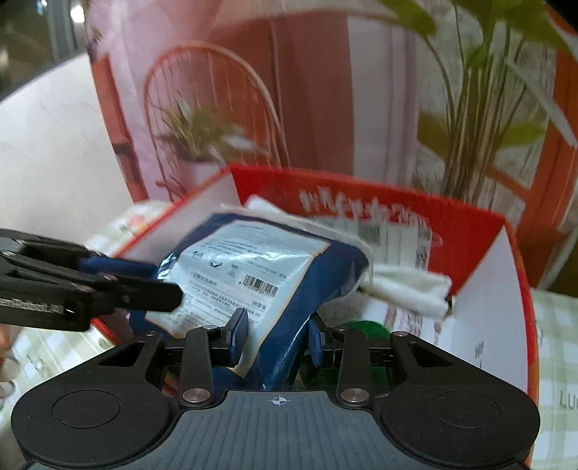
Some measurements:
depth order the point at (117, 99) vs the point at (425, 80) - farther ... The point at (117, 99).
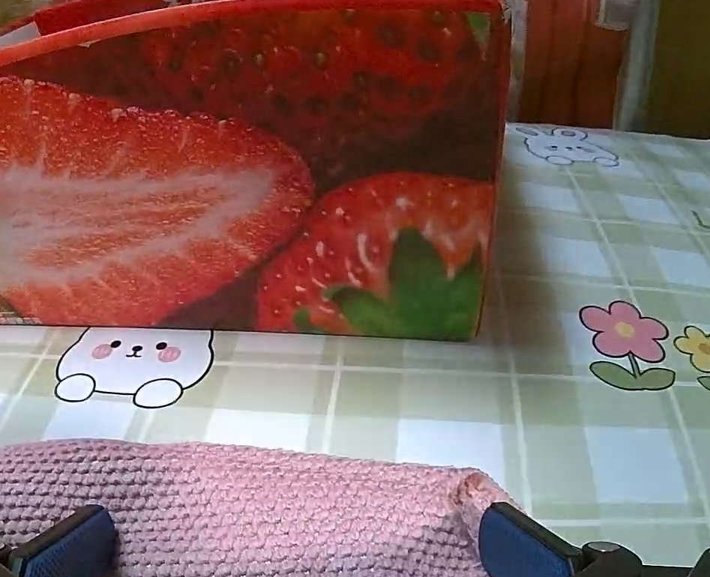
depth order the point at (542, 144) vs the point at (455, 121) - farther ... The point at (542, 144).
